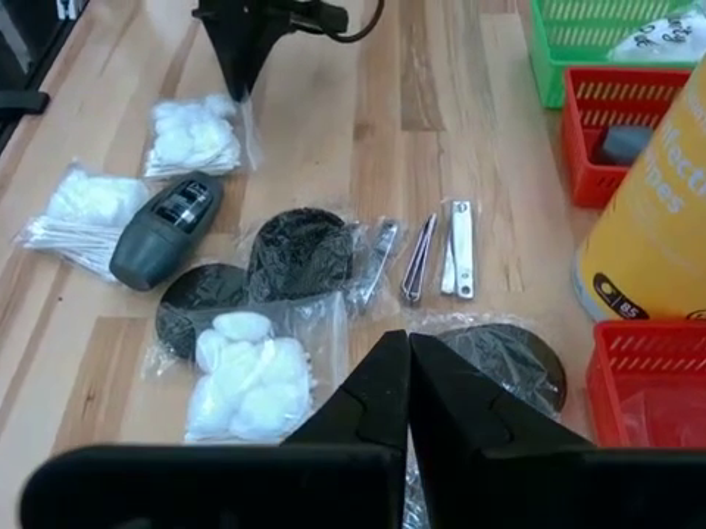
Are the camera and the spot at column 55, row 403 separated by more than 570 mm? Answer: Nope
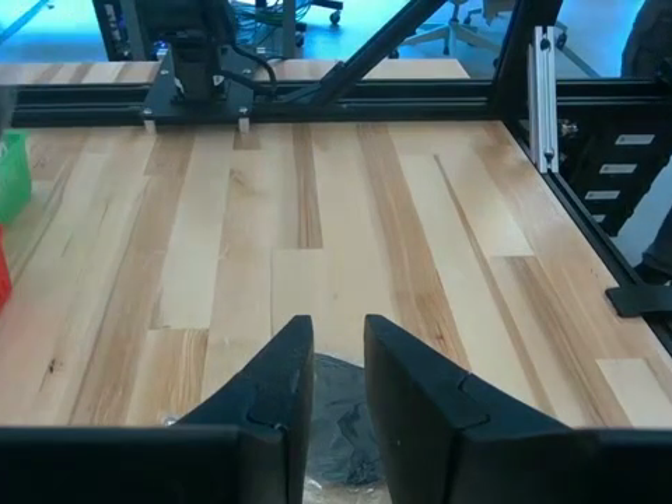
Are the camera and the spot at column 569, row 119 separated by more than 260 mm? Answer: Yep
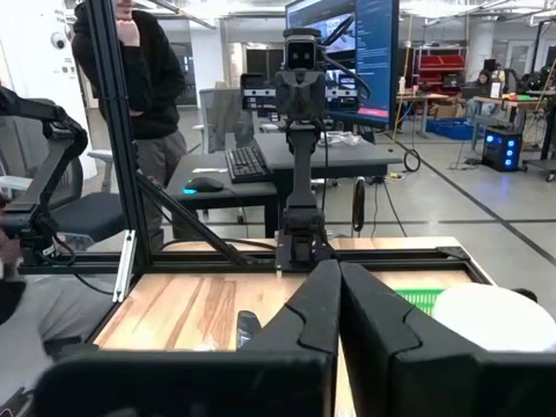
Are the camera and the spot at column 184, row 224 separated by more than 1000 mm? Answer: Nope
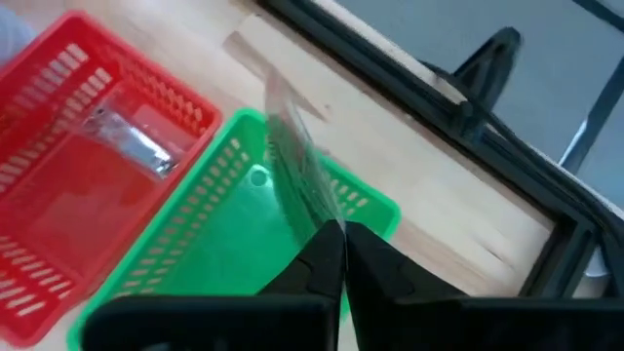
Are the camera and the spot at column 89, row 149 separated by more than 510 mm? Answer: Nope
